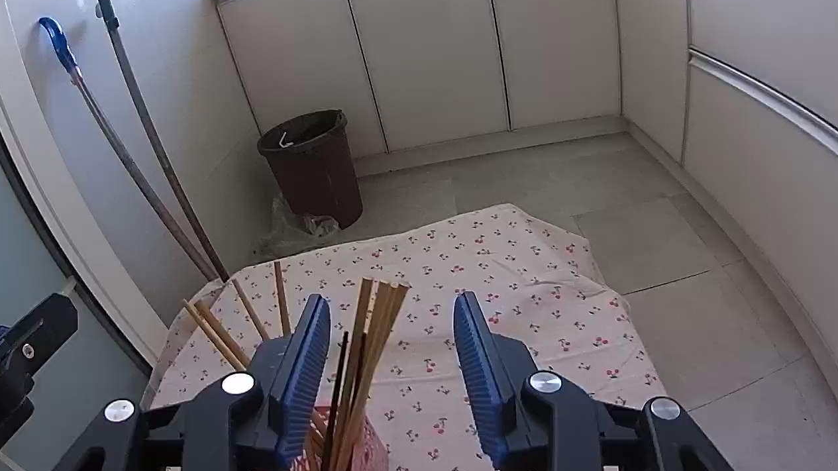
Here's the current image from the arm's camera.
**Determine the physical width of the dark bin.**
21.2 cm

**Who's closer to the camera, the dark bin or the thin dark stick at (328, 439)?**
the thin dark stick

